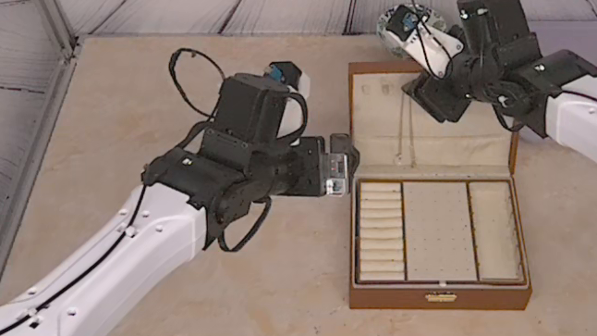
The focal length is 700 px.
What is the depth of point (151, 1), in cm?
121.6
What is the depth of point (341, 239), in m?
0.980
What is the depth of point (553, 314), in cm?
90.6
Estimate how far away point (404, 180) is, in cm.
96.6
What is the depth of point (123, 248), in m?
0.519
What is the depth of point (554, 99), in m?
0.644
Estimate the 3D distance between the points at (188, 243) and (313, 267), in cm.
41.0
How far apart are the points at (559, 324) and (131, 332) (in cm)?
54.9
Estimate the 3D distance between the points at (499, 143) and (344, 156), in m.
0.302
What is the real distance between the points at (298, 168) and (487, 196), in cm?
33.6
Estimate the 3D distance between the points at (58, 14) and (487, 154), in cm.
77.2
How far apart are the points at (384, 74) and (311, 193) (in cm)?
21.6
